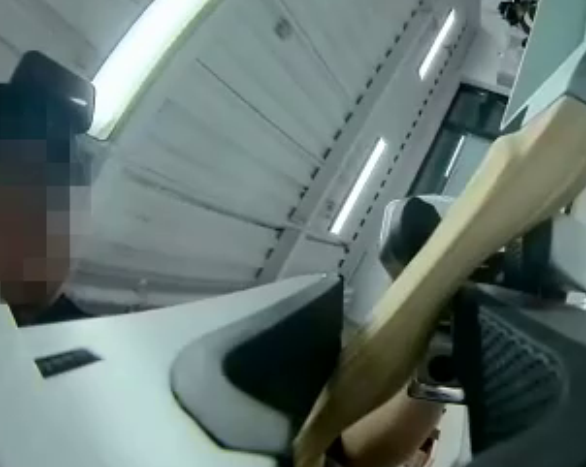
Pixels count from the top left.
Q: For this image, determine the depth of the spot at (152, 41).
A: 110 cm
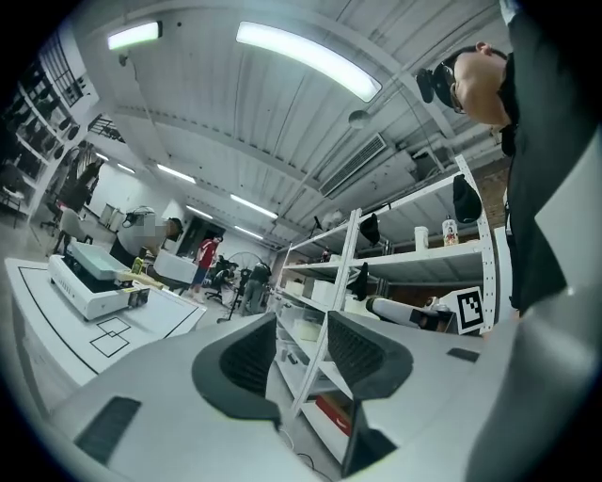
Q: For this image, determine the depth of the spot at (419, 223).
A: 101 cm
